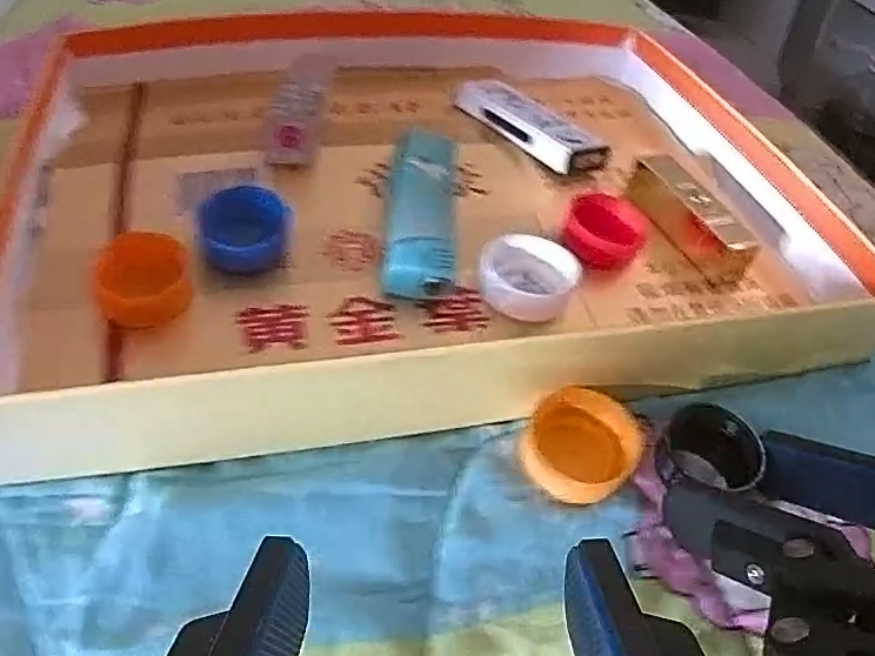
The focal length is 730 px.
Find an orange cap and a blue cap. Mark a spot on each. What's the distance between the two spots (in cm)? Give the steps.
Orange cap: pixel (582, 446), depth ≈ 18.9 cm
Blue cap: pixel (242, 222), depth ≈ 23.0 cm
Difference in the image plane ≈ 12.4 cm
Depth difference = 23.0 - 18.9 = 4.1 cm
Total distance = sqrt(difference in the image plane^2 + depth difference^2) = sqrt(12.4^2 + 4.1^2) = 13.1 cm
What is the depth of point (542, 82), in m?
0.36
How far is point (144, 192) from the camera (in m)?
0.24
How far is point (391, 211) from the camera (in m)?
0.24
